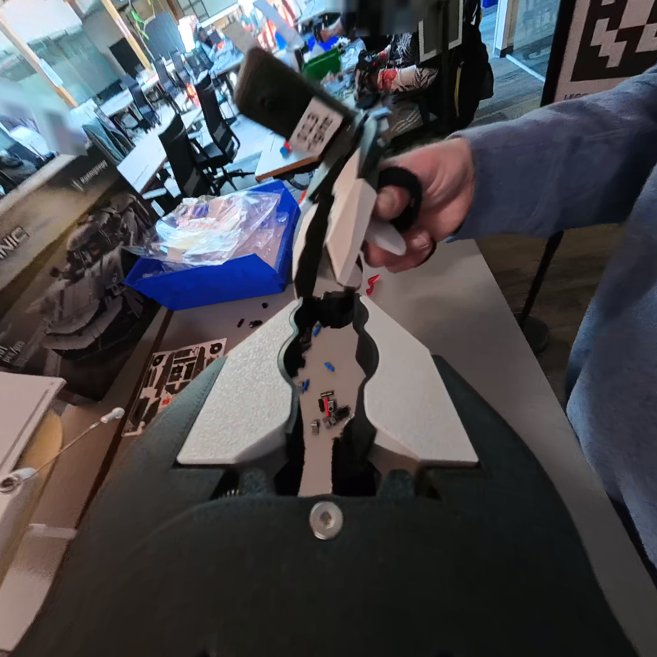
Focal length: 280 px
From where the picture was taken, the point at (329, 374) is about 37.4 cm away.
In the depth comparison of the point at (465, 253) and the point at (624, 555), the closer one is the point at (624, 555).
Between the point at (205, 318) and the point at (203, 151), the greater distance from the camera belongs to the point at (203, 151).
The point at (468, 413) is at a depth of 7.3 cm.
